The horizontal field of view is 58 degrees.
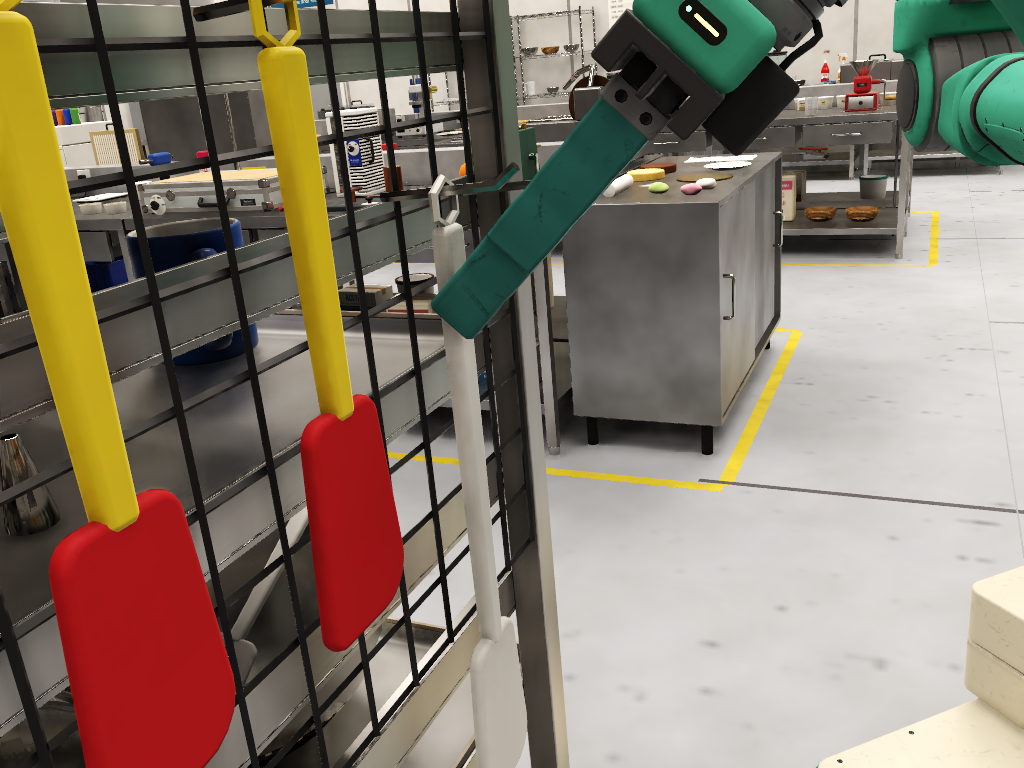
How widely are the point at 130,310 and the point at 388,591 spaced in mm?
160

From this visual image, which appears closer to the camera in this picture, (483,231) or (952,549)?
(483,231)

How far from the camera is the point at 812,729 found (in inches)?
73.53

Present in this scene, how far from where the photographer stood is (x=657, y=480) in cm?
300.8

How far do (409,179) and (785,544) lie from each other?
7.249 feet

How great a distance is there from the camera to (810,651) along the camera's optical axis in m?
2.105

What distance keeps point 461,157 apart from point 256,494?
3492 mm

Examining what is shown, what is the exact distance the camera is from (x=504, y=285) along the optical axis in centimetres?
40.4

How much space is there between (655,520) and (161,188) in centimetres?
233.0

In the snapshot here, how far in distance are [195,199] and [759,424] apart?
230.3 centimetres

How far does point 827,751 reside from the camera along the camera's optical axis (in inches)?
71.14

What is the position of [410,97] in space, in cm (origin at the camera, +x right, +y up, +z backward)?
(-84.7, 239.1, -777.2)

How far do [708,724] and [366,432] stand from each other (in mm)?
1740

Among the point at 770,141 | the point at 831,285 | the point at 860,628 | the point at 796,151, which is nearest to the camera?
the point at 860,628

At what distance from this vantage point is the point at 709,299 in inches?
115.95

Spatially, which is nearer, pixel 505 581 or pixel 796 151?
pixel 505 581

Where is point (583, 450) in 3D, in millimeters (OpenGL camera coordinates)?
(252, -235, -3289)

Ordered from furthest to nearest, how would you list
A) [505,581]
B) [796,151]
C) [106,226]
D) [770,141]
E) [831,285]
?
[796,151], [770,141], [831,285], [106,226], [505,581]

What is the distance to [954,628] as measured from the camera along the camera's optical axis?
214.0cm

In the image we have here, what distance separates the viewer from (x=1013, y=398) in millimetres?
3404

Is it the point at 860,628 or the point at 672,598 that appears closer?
the point at 860,628

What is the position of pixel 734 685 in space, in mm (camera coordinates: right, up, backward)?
(482, -653, -2016)

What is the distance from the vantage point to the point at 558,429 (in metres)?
3.255
